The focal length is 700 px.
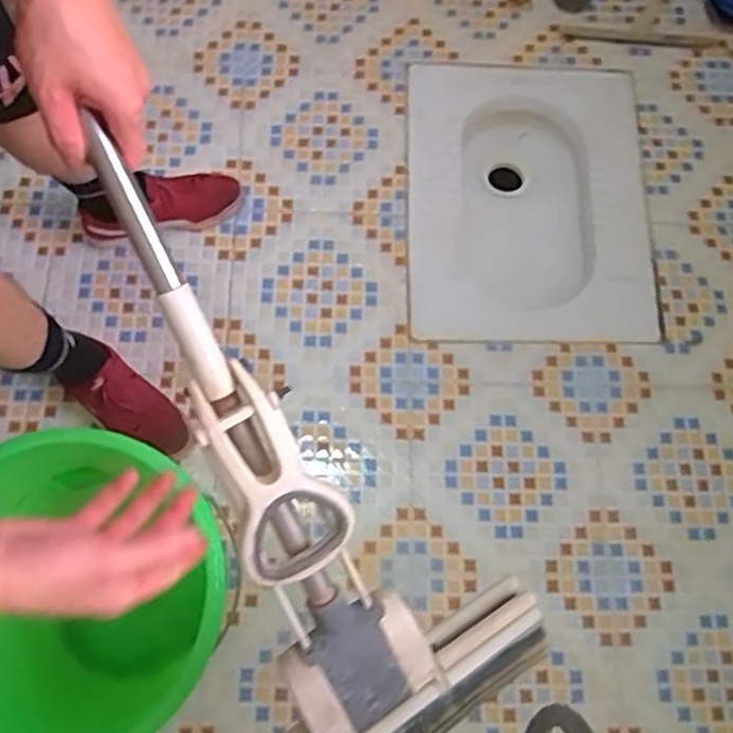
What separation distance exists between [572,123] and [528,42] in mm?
178

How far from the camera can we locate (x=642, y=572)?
1.052m

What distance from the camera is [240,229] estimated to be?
46.62 inches

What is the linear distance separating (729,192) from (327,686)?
1.097 m

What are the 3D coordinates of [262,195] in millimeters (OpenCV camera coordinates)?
(-181, -300, 1209)

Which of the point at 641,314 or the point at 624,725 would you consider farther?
the point at 641,314

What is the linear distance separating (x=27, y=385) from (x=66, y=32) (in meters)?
0.808

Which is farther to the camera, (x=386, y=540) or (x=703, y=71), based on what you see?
(x=703, y=71)

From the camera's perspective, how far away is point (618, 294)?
119.6cm

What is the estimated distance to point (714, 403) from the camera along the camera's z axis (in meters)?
1.130

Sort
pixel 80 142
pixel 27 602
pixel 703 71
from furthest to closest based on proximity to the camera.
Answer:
pixel 703 71 > pixel 80 142 > pixel 27 602

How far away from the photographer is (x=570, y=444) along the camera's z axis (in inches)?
43.61

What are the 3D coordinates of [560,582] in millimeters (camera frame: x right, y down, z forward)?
(291, 321, 1046)

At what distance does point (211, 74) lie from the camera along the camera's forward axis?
125.7 cm

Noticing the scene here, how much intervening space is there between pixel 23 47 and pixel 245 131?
87.2 cm

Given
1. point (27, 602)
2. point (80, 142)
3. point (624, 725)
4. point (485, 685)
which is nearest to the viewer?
point (27, 602)

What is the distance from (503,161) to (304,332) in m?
0.591

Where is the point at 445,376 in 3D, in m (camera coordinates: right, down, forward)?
(0.130, 0.016, 1.137)

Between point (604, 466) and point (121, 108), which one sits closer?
point (121, 108)

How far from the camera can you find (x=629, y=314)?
3.877 ft

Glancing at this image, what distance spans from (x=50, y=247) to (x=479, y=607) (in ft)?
3.020

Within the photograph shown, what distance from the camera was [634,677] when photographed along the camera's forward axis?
1.022 meters

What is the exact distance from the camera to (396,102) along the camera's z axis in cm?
127.9
